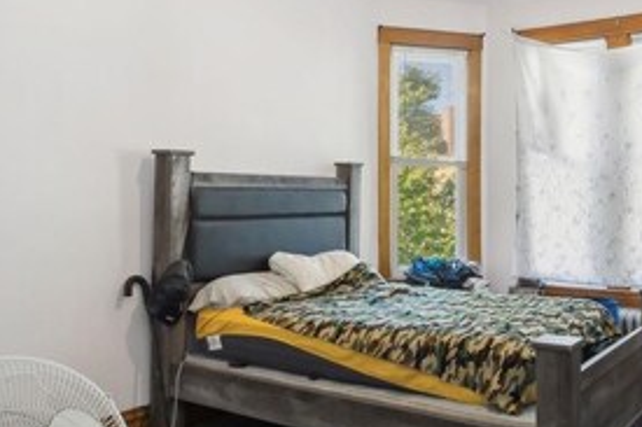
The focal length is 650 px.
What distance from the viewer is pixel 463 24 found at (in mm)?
4775

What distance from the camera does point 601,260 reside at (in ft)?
13.7

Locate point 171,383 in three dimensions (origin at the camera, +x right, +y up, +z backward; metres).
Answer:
(-0.70, -0.84, -3.39)

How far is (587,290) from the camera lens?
4270 millimetres

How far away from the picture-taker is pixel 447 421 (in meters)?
2.39

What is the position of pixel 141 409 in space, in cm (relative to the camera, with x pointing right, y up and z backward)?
(-87, -99, -348)

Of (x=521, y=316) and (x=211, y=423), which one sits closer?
(x=521, y=316)

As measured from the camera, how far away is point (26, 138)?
3055mm

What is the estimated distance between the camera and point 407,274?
442 centimetres

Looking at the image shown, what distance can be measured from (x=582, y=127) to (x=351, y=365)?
102 inches

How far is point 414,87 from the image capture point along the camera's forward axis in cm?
484

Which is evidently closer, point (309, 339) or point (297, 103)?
point (309, 339)

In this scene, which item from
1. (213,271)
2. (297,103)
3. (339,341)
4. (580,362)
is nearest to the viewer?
(580,362)

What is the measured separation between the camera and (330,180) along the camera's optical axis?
169 inches

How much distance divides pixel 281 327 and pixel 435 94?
100 inches

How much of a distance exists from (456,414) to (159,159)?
1.93 m

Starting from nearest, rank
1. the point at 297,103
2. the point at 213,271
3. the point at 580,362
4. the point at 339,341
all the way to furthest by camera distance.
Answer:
the point at 580,362
the point at 339,341
the point at 213,271
the point at 297,103

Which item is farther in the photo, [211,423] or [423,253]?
[423,253]

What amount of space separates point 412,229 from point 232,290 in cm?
185

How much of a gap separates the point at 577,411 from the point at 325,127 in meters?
2.76

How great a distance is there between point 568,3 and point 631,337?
2663 mm

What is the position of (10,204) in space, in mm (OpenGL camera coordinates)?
(-1279, 41, -3015)

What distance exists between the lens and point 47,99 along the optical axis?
312 centimetres
